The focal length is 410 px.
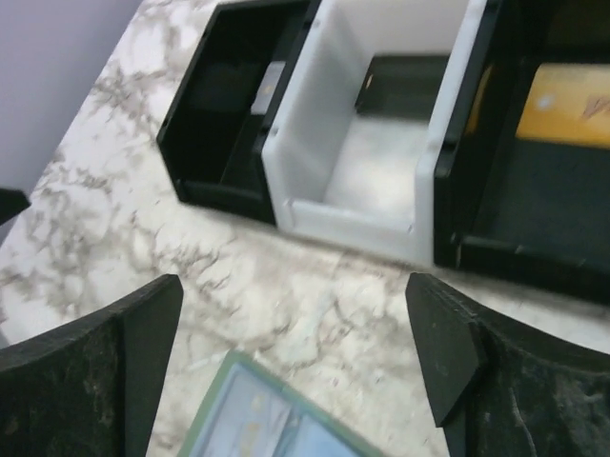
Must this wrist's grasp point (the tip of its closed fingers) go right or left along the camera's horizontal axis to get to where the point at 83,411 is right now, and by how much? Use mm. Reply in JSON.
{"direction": "left", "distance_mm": 42}

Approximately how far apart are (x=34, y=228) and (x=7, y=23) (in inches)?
10.77

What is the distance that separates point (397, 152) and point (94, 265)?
0.36 metres

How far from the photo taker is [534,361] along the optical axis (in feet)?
0.23

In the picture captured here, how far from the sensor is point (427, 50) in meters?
0.32

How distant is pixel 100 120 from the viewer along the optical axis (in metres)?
0.57

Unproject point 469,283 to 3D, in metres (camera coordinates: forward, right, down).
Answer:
(0.265, 0.107, 0.036)

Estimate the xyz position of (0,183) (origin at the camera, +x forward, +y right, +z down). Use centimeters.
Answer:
(60.6, -44.4, -6.6)

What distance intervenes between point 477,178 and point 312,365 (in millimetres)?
173

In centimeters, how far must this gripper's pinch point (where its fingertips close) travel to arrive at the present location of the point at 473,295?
16.0

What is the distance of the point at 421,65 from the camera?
32.2cm

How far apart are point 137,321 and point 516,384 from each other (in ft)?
0.30

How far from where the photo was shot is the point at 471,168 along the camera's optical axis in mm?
239

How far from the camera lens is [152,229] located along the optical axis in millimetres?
442

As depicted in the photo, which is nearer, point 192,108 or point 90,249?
point 192,108

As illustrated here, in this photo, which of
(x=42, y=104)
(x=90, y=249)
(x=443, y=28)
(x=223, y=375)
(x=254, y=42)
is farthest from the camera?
(x=42, y=104)

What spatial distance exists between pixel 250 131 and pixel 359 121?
118 millimetres

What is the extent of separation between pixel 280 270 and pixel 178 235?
13.5cm

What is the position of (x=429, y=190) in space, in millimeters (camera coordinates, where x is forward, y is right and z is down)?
(223, 68, -20)

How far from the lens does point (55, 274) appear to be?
509mm

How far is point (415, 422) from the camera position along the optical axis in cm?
25.4

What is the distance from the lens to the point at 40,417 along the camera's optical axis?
0.234 ft

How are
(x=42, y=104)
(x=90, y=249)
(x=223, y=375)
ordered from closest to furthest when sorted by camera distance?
(x=223, y=375)
(x=90, y=249)
(x=42, y=104)

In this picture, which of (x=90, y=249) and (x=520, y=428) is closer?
(x=520, y=428)

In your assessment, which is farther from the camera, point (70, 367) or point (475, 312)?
point (475, 312)

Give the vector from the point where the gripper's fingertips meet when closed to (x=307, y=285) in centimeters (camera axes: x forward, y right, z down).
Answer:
(17.6, 0.6, 2.5)

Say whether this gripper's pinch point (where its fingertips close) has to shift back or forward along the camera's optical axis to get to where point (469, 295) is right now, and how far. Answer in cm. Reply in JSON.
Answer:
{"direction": "forward", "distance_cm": 11.3}
